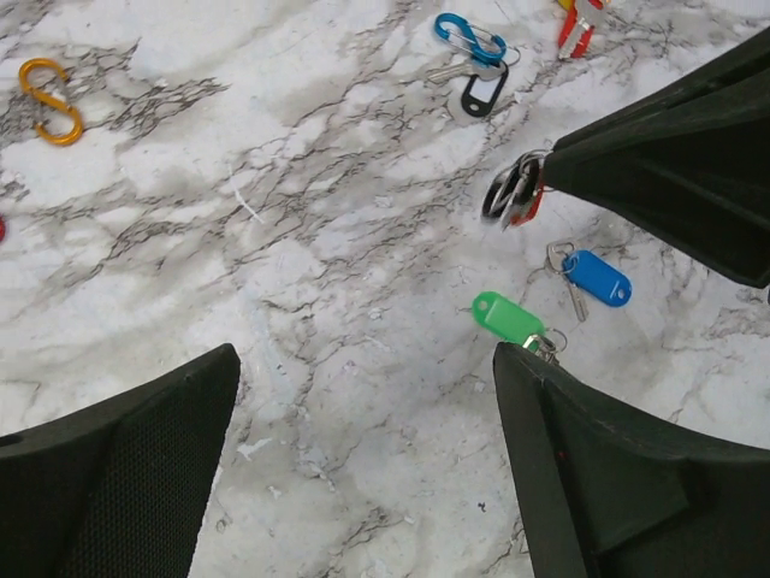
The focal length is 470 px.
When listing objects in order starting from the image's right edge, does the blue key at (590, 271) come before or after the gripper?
Before
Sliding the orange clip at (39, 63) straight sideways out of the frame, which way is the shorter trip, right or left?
Left
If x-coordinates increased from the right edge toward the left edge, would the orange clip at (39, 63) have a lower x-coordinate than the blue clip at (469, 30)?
No
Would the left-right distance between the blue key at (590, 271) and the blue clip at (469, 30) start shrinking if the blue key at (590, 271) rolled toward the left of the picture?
Yes
